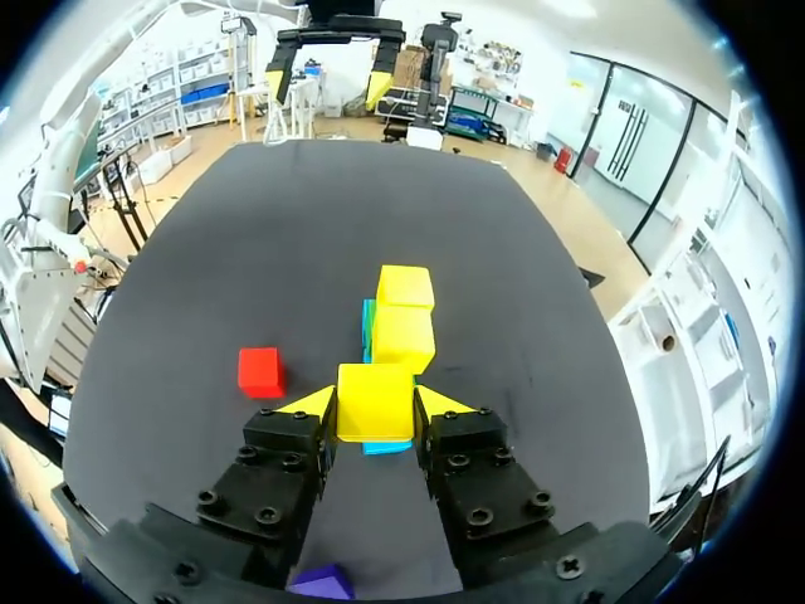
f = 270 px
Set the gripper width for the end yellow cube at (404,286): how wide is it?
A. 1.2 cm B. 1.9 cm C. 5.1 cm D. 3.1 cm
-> D
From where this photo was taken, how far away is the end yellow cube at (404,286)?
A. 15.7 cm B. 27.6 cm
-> A
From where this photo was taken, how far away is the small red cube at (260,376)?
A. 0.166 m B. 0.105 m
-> A
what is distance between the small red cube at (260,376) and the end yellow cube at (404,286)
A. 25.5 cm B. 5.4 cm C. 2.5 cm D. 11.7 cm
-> D
